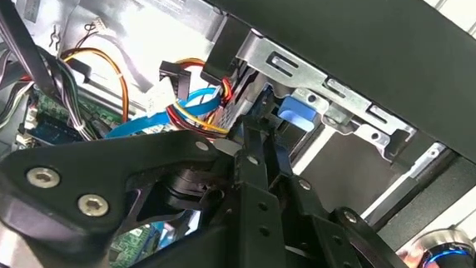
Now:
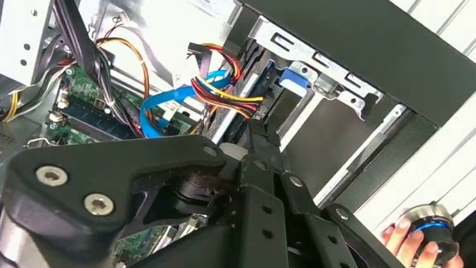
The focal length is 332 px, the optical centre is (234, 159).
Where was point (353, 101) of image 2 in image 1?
[374, 136]
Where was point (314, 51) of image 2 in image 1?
[325, 76]
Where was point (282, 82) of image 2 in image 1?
[282, 114]
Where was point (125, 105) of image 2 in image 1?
[97, 128]
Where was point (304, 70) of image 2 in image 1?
[312, 98]
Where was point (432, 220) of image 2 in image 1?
[451, 247]
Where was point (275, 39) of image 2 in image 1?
[272, 60]
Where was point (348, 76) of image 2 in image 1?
[370, 109]
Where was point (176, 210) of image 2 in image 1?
on the gripper
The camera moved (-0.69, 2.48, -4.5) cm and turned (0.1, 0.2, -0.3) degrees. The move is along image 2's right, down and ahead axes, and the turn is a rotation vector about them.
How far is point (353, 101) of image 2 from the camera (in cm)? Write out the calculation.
Match in image 1: (374, 136)
Lens distortion: small
Corrected for the turn = (374, 136) rotated by (-0.1, -0.2, 0.3) degrees = (373, 137)
Parallax in y = 137 - 101 = 36 px
Pixels from centre = 137 - 159 = -22 px
Depth = (focal length · move down - pixels from centre · move ahead) / parallax = (332 · 2.48 - (-22) · (-4.5)) / 36 = (823.36 - 99) / 36 = 724.36 / 36 = 20.1 cm
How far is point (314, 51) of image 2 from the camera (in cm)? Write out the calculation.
Match in image 1: (325, 76)
Lens distortion: small
Corrected for the turn = (325, 76) rotated by (-0.1, -0.2, 0.3) degrees = (324, 77)
Parallax in y = 77 - 51 = 26 px
Pixels from centre = 77 - 159 = -82 px
Depth = (focal length · move down - pixels from centre · move ahead) / parallax = (332 · 2.48 - (-82) · (-4.5)) / 26 = (823.36 - 369) / 26 = 454.36 / 26 = 17.5 cm
